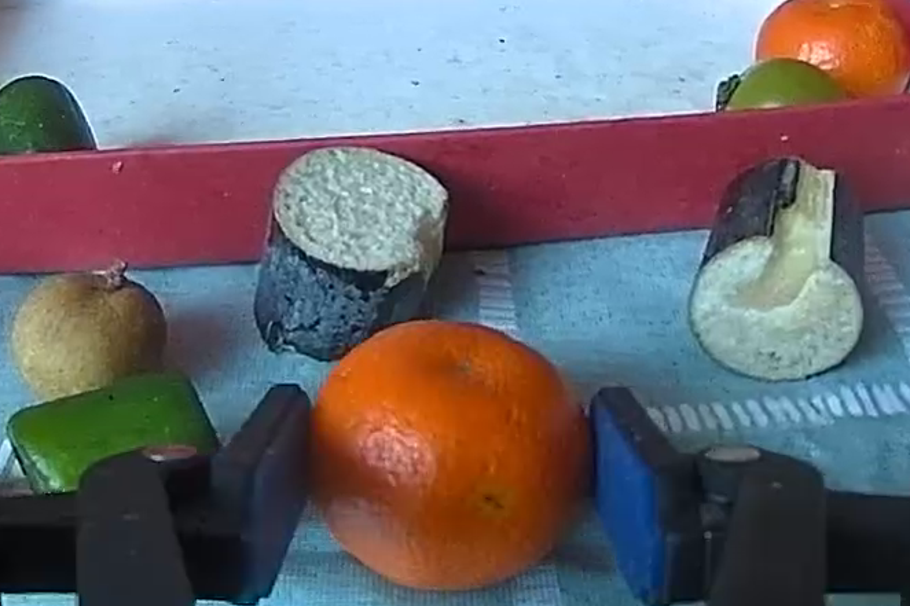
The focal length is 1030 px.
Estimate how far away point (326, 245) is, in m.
0.190
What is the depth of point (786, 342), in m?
0.191
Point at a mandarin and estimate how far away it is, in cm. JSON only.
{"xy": [448, 451], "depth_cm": 13.4}
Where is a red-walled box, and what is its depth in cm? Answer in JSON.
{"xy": [539, 41], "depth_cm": 33.4}
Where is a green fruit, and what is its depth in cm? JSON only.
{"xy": [28, 116], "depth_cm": 23.5}
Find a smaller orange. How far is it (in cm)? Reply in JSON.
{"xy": [844, 35], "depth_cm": 26.2}
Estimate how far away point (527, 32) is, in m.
0.339
